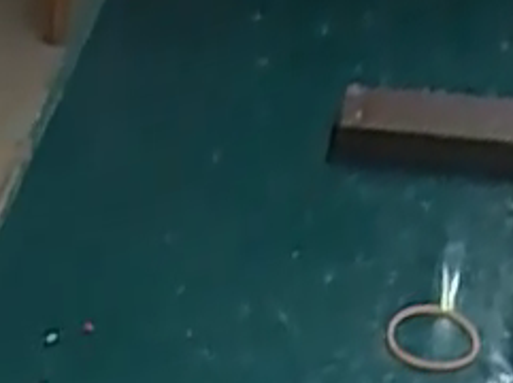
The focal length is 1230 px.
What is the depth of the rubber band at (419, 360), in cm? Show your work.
Edge pixels: (384, 337), (480, 337)
Physical span: about 3.2 cm
Span in pixels = 480 - 384 = 96 px
Distance from the camera = focal length * physical span / span in pixels = 1230 * 3.2 / 96 = 41.0 cm
